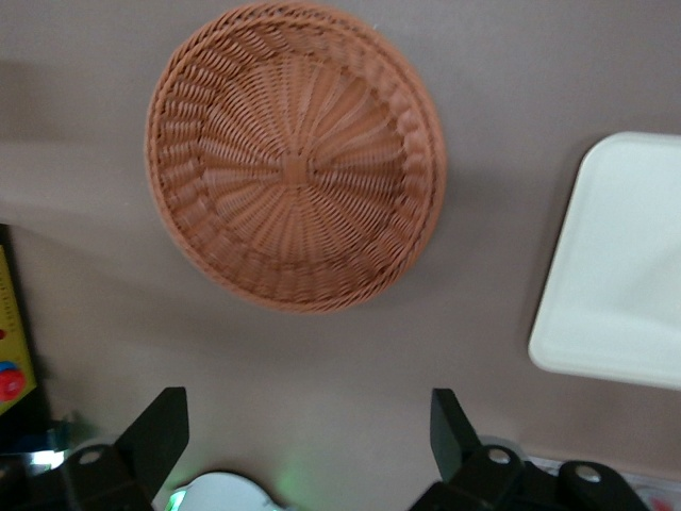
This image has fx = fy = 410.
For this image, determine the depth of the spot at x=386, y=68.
The depth is 13.5 in.
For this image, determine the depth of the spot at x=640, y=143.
The depth is 15.1 in.
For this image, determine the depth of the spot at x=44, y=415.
The depth is 26.1 in.
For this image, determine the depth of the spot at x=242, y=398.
The depth is 23.0 in.
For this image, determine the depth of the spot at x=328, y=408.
The depth is 22.3 in.
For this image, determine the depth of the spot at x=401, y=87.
The depth is 13.7 in.
